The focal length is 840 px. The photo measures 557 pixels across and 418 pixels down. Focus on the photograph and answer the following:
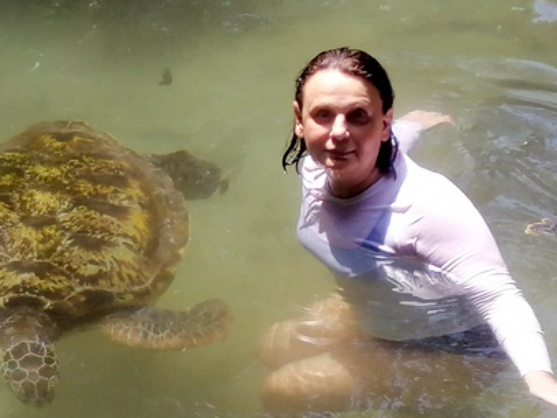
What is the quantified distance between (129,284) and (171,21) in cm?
227

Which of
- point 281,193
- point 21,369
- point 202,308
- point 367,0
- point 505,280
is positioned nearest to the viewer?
point 505,280

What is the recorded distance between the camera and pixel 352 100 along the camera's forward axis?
235cm

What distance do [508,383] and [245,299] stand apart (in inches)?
49.3

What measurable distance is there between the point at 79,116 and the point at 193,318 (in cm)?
164

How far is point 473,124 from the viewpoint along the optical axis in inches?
188

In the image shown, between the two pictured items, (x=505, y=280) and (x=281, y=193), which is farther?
(x=281, y=193)

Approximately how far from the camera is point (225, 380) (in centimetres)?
363

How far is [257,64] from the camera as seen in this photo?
16.8ft

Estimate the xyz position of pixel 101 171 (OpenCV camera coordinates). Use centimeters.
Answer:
(-84, -18, 395)

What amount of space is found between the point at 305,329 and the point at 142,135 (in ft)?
5.89

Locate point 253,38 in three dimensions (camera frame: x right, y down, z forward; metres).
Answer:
(-0.16, -1.04, 5.29)

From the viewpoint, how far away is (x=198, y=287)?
13.5 ft

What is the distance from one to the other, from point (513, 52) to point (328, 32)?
1.10 m

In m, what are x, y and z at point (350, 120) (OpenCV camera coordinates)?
(0.19, -0.24, 2.39)

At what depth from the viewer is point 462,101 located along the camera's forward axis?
4946mm

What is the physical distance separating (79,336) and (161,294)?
1.40ft

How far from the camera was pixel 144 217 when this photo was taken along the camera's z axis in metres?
3.90

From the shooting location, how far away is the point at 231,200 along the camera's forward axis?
448 centimetres

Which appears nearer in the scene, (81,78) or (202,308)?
(202,308)

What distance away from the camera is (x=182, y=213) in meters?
4.10

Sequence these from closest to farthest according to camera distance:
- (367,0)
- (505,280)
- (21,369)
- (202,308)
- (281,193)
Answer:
(505,280)
(21,369)
(202,308)
(281,193)
(367,0)
